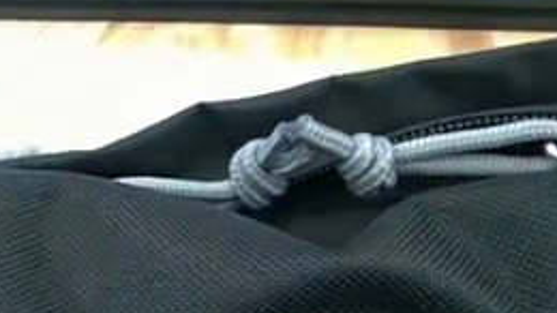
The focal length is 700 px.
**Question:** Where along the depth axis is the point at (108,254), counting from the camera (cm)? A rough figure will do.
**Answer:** 13 centimetres

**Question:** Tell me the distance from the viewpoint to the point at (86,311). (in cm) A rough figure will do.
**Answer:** 12 centimetres

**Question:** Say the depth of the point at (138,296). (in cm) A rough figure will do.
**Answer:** 12 centimetres

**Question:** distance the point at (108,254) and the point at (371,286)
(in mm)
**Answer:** 49 millimetres

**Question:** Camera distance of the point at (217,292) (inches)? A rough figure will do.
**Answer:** 5 inches

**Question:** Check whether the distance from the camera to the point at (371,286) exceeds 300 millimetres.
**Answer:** no

